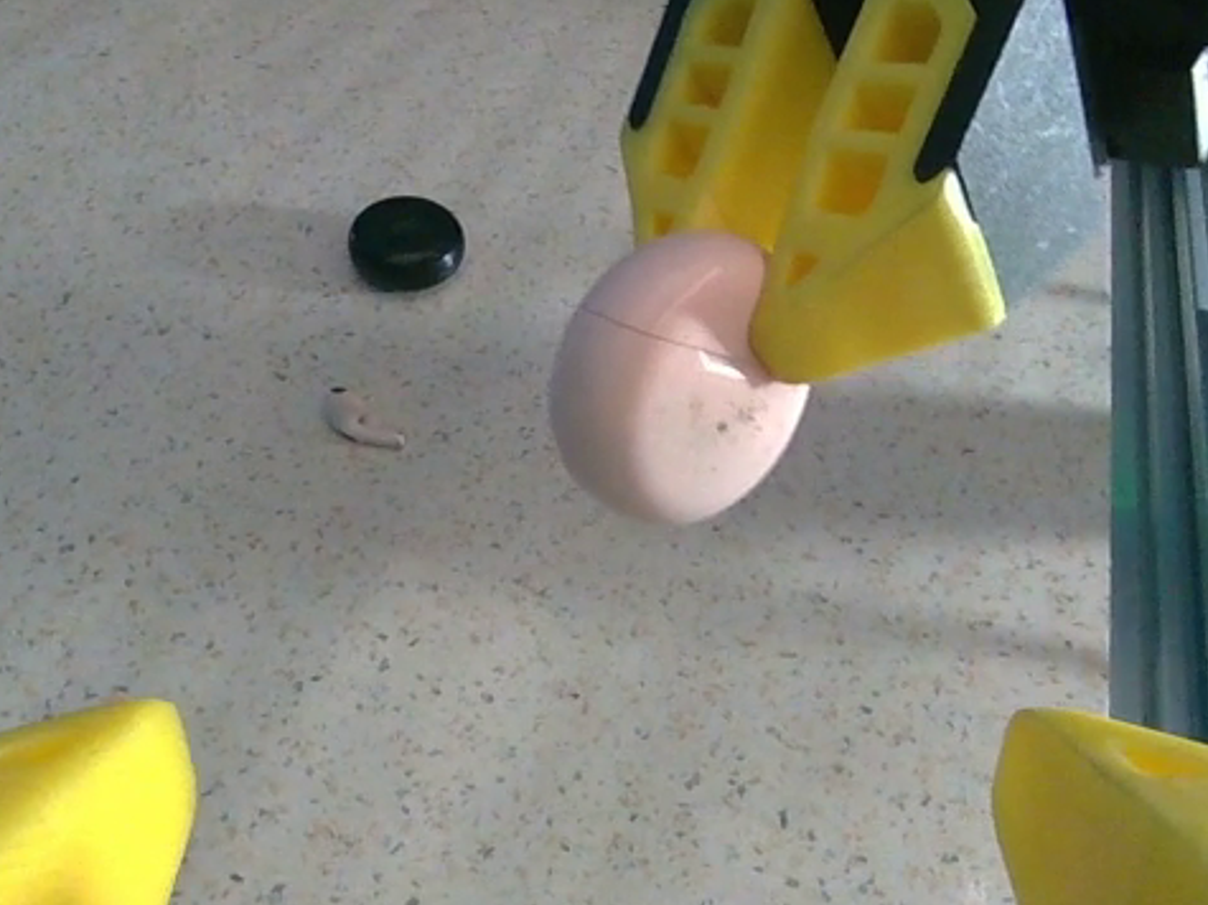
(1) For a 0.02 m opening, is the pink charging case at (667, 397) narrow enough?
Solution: no
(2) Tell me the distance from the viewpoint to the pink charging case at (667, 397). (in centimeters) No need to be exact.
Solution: 15
